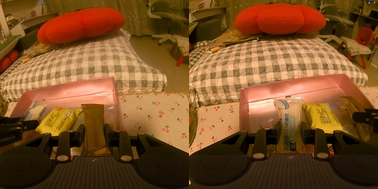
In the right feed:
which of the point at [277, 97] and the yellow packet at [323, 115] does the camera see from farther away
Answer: point at [277, 97]
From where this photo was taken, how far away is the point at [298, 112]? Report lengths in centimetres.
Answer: 15.4
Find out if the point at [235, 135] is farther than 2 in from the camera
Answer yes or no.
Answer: yes
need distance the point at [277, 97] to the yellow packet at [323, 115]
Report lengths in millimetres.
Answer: 111
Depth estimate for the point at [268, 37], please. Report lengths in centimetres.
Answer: 33.9
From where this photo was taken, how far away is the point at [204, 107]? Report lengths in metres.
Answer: 0.221
